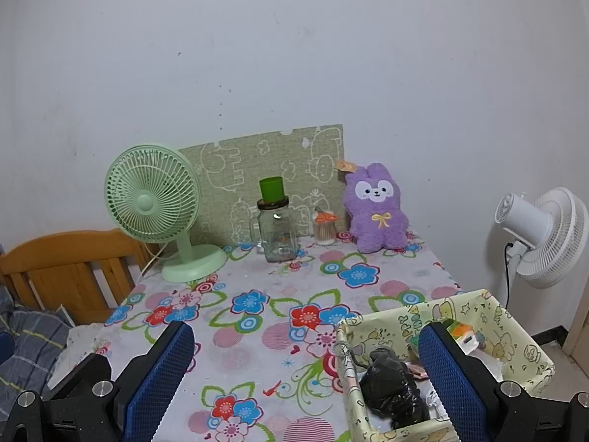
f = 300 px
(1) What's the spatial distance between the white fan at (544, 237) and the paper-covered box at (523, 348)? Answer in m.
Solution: 0.56 meters.
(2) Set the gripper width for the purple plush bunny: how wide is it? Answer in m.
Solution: 0.13 meters.
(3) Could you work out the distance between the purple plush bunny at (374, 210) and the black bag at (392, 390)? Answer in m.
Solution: 0.47 meters.
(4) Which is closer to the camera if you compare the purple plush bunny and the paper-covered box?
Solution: The paper-covered box.
